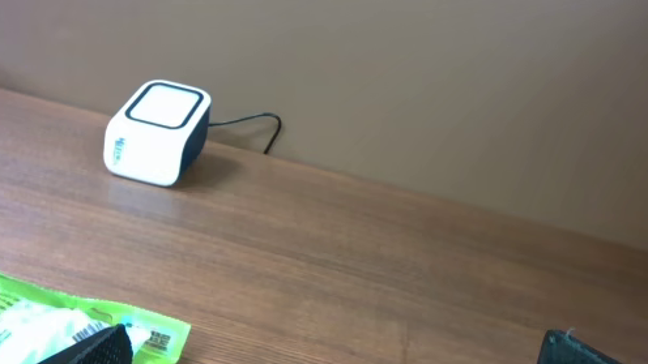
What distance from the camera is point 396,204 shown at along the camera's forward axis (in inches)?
22.57

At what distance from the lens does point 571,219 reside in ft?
2.005

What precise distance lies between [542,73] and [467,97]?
9.7 cm

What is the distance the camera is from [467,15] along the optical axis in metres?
0.525

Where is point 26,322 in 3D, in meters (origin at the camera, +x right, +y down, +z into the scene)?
(-0.175, 0.083, 0.249)

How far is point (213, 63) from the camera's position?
0.594 m

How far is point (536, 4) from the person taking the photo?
0.509 metres

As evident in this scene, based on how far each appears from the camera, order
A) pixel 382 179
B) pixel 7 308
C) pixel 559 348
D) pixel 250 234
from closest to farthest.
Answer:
pixel 559 348, pixel 7 308, pixel 250 234, pixel 382 179

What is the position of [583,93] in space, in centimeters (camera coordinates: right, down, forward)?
(33.6, -11.5, 54.0)

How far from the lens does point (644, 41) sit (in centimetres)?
50.7

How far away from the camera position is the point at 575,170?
0.582 metres

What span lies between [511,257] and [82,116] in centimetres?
61.2

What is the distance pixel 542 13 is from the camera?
51.2 centimetres

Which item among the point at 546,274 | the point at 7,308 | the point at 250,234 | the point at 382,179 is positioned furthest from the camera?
the point at 382,179

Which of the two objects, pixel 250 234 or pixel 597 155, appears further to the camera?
pixel 597 155

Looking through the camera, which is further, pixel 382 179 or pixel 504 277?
pixel 382 179

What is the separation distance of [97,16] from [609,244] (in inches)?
31.23

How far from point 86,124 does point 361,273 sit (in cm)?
44.1

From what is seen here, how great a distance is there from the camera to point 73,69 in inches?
24.67

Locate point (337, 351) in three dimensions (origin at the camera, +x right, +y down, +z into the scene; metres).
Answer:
(0.011, 0.131, 0.322)

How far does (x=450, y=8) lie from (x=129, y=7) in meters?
0.420

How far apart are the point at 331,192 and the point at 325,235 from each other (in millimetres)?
109
